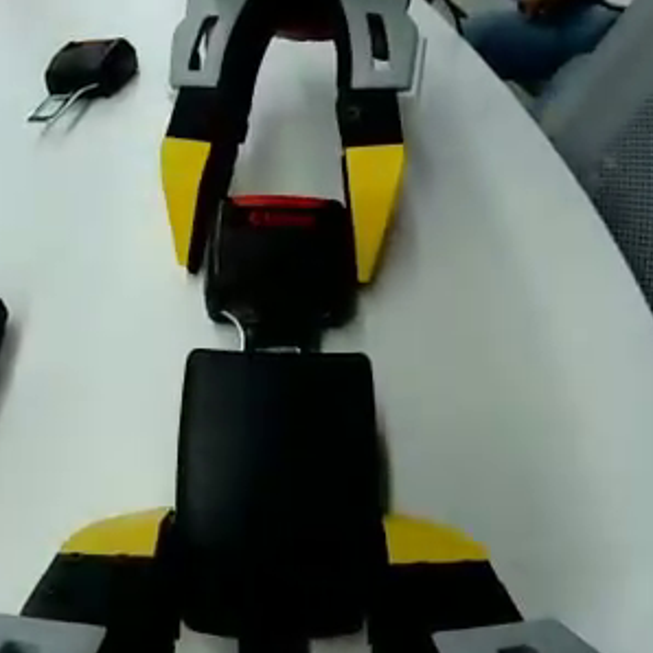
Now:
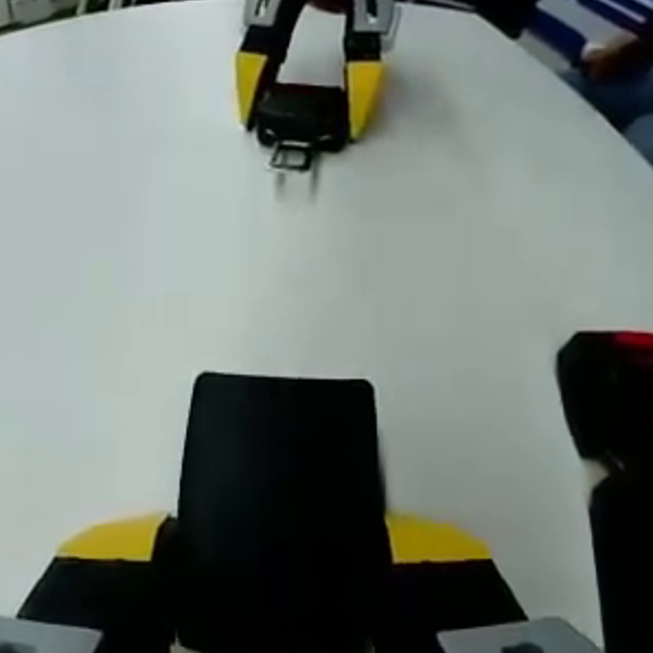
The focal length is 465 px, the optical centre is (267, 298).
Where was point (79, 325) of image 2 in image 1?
out of view
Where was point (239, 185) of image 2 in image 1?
[13, 130]
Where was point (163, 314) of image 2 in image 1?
out of view
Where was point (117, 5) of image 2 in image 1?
out of view
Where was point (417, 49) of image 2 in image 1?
out of view
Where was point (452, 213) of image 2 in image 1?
hidden
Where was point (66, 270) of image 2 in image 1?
out of view
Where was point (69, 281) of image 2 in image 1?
out of view
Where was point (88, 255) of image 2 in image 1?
out of view
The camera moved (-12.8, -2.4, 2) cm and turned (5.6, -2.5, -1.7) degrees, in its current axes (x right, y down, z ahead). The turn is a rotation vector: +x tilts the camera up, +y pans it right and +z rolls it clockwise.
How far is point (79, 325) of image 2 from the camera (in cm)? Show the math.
Same point in image 1: out of view, so can't triangulate
Depth ≈ 17.8 cm
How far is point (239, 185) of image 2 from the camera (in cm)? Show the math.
Same point in image 1: (13, 130)
Lens distortion: too large to triangulate
Depth ≈ 23.8 cm
